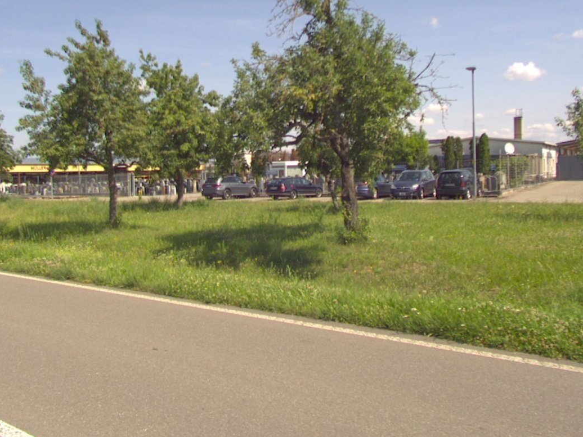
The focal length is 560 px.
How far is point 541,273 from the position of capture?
8.84 meters

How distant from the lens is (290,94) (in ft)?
37.0

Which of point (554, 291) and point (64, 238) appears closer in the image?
point (554, 291)

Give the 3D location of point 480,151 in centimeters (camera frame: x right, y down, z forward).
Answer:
(1716, -600, 5283)

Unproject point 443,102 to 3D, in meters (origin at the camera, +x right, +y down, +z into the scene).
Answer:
(2.84, -2.15, 10.79)

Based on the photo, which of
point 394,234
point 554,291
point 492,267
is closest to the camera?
point 554,291

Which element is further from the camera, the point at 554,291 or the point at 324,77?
the point at 324,77

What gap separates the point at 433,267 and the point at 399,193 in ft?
72.4

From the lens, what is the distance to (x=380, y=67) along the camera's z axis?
10.4 m

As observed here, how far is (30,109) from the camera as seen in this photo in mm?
14941

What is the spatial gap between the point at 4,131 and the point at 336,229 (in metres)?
25.9

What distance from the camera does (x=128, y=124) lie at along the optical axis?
1475 centimetres

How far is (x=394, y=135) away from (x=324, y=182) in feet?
35.3

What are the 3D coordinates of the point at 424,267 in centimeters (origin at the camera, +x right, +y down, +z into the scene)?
(218, 79, 967)

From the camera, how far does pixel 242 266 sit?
11.0 m

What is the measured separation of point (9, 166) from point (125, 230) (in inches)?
843

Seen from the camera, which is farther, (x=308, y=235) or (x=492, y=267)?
(x=308, y=235)

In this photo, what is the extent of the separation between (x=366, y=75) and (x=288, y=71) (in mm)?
1796

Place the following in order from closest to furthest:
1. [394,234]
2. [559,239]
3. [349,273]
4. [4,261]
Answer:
1. [349,273]
2. [4,261]
3. [559,239]
4. [394,234]

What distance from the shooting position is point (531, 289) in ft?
27.4

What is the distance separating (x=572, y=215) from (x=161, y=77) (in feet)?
50.2

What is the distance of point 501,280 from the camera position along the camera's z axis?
884cm

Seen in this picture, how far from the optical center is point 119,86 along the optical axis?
14.8 metres
